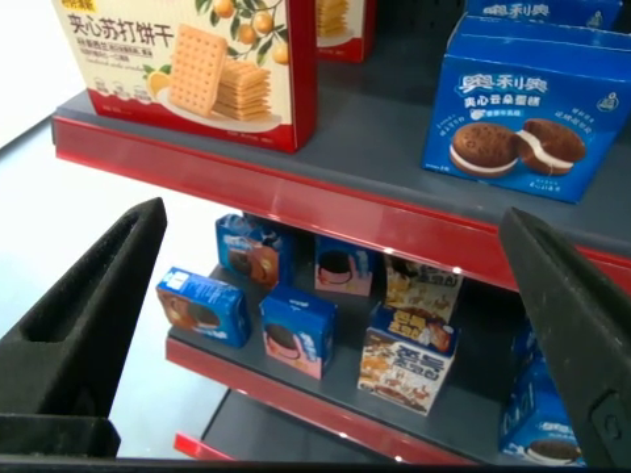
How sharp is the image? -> It is a little soft and grainy, though the larger packaging is still clear.
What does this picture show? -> It shows a gripper's two dark fingers in front of store-style shelves holding boxes of packaged snacks.
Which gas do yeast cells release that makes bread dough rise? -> Carbon dioxide
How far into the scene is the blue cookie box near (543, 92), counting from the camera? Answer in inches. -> About 10.7 inches.
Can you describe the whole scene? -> Dark shelves with red front edges hold boxed snacks, including a cream and red cracker box at the upper left and a blue box picturing chocolate sandwich cakes at the upper right. Smaller blue, pink and brown boxes stand on the shelf below. Two black gripper fingers reach in from the left and right, and the floor at the left looks pale and bright.
